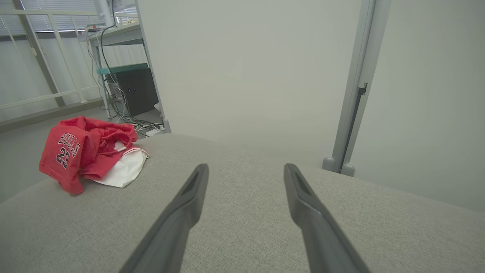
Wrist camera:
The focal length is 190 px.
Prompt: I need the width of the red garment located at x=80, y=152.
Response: Around 14.2 cm.

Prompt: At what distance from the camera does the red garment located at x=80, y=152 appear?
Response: Around 33.5 cm.

